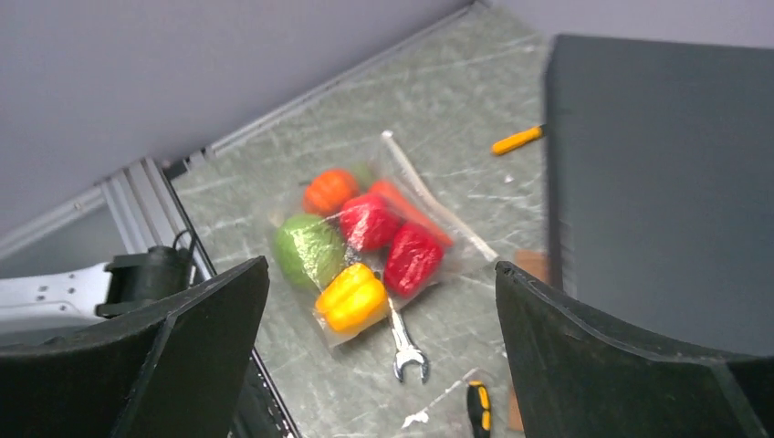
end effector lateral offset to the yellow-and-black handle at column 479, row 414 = 10.2 cm to the right
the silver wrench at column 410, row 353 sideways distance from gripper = 2.5 cm to the right
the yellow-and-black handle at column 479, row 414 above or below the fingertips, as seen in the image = below
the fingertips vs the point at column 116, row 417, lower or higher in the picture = higher
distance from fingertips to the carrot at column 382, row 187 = 42.7 cm
